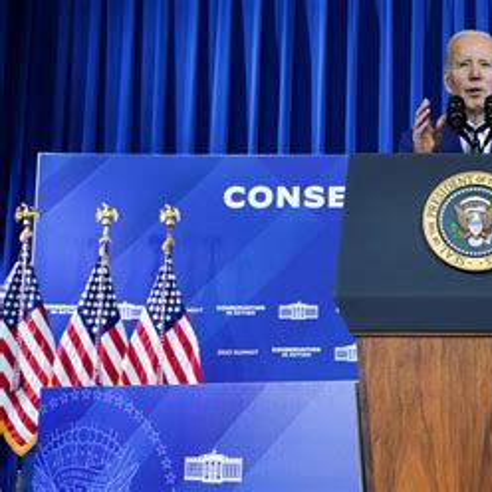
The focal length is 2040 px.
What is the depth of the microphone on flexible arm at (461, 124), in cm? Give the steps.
Opposite edges: (450, 95), (474, 153)
True size: about 16.1 cm
Apparent size = sqrt((474 - 450)^2 + (153 - 95)^2) = 63 px
Depth = focal length * true size / apparent size = 2040 * 16.1 / 63 = 521.3 cm
